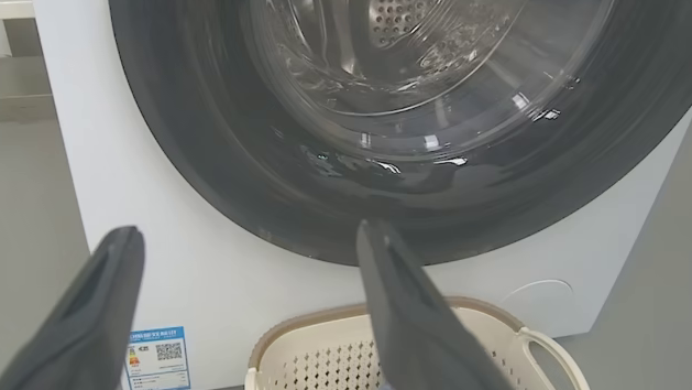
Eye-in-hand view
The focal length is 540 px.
### Not the pixel distance, the real one: how far is the door near 179,34 from the basket near 311,385, in meters? A rough figure will do.
0.40 m

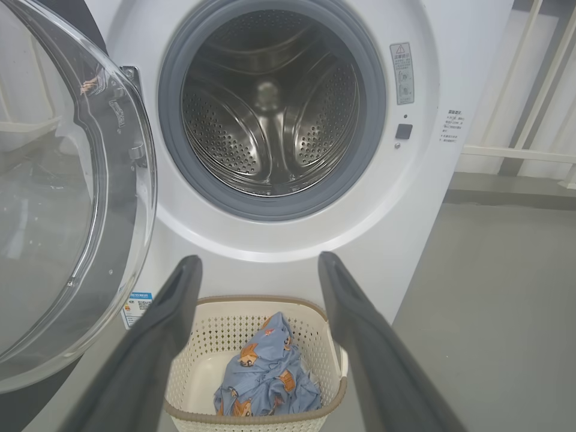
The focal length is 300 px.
### Not the pixel distance, the real one: how far is the basket near 221,335 from the spot at pixel 196,359, in meters? A rough figure will do.
0.06 m

